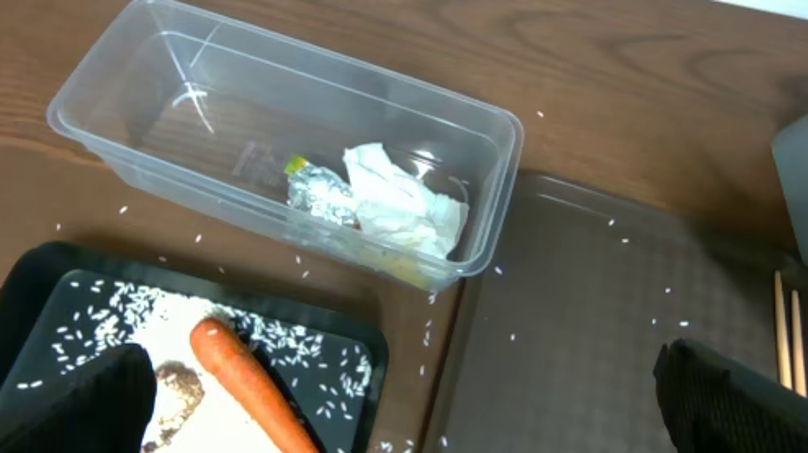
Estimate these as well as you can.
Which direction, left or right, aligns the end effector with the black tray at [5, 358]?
Going by the photo, left.
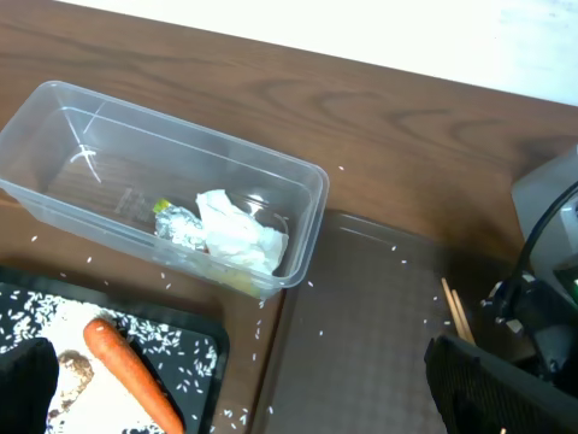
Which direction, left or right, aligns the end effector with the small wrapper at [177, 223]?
Going by the photo, left.
